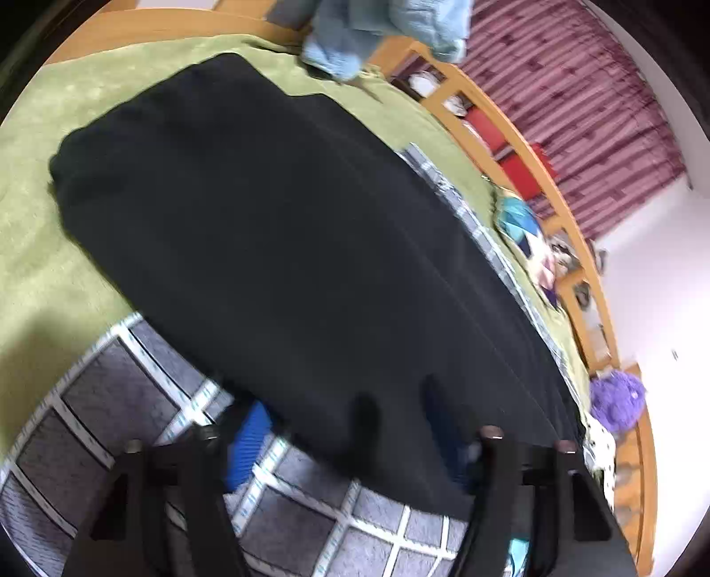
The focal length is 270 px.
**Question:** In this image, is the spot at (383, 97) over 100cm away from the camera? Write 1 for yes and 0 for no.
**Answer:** 0

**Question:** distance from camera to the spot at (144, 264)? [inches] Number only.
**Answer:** 3.4

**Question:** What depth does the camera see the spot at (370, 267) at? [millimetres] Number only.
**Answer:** 160

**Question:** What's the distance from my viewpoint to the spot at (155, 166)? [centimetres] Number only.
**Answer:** 8.9

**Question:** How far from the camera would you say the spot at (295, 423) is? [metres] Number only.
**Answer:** 0.106

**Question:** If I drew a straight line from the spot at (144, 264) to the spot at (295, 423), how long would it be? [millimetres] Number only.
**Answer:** 91

